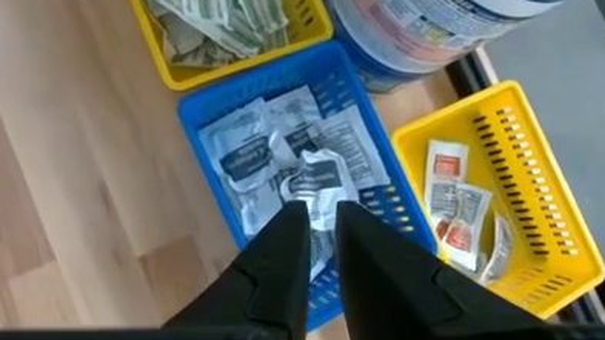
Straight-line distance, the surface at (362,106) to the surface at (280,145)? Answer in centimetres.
Approximately 5.9 centimetres.

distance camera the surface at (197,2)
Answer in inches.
Its depth is about 11.5 inches.

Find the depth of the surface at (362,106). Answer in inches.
Estimated at 12.5 inches.

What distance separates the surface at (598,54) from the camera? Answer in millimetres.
Somewhere near 1613 millimetres.

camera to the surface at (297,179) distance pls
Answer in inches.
That's 12.4 inches.

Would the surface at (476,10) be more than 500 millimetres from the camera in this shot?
no

